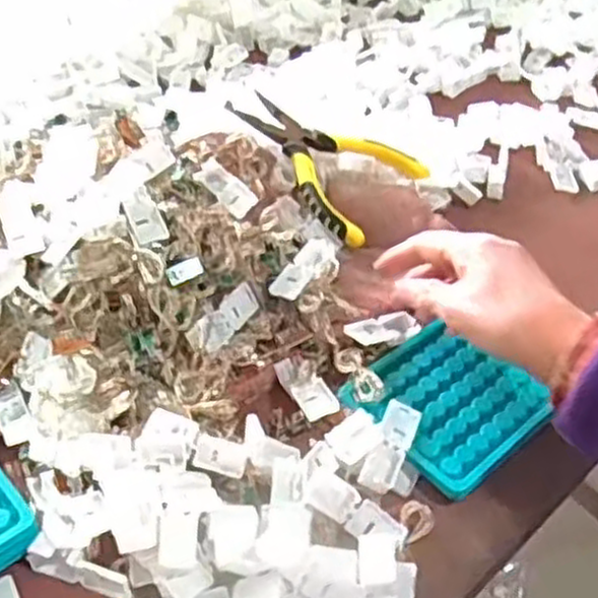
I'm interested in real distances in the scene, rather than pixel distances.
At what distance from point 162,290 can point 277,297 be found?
0.082 meters

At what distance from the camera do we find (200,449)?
0.420m

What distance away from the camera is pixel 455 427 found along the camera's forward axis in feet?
1.498

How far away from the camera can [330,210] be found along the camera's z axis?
573 mm

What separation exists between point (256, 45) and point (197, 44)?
2.54 inches

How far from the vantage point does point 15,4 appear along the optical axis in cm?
81.5

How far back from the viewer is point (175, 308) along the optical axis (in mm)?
470

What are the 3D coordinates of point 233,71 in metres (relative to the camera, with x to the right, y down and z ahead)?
(-0.063, -0.217, 0.773)

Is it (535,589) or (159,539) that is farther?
(535,589)

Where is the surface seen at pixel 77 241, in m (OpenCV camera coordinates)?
(-0.133, -0.035, 0.486)

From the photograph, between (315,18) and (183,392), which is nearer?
(183,392)

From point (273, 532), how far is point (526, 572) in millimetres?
817

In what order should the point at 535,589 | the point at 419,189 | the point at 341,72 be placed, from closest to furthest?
1. the point at 419,189
2. the point at 341,72
3. the point at 535,589

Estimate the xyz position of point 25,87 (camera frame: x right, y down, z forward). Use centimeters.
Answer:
(-24.6, -19.0, 73.1)

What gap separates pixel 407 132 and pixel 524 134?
109mm

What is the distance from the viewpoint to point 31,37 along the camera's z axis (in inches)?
30.53

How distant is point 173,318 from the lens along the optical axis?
469mm

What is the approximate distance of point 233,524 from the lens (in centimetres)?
39.7

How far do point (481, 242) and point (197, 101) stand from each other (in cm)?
36.1

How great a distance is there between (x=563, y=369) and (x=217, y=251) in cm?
22.4

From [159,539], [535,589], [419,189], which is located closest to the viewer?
[159,539]

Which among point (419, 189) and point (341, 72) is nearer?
point (419, 189)

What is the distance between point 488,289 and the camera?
1.357 ft
